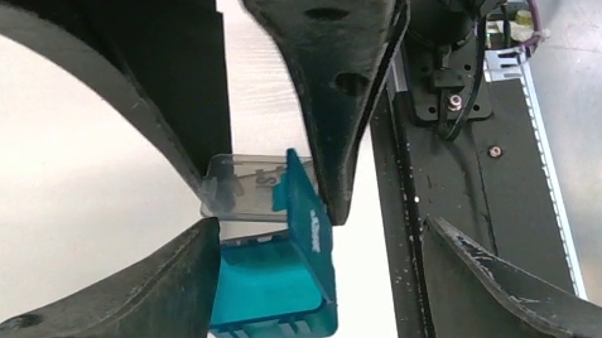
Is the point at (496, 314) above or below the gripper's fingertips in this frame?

The point at (496, 314) appears below the gripper's fingertips in the frame.

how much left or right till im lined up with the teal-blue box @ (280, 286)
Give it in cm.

For the teal-blue box @ (280, 286): 1.2 cm left.

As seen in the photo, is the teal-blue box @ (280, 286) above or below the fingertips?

In the photo, the teal-blue box @ (280, 286) is below the fingertips.

